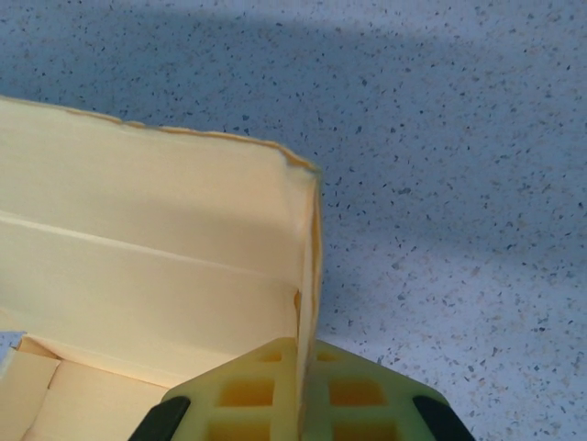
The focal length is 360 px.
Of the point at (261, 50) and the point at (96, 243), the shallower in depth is the point at (96, 243).
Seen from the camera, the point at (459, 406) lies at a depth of 19 cm.
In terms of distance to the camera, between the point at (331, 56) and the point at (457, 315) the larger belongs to the point at (331, 56).
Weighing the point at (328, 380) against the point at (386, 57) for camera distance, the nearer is the point at (328, 380).
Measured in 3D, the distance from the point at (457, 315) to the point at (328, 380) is 15 cm.
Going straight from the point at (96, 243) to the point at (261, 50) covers 18 cm.
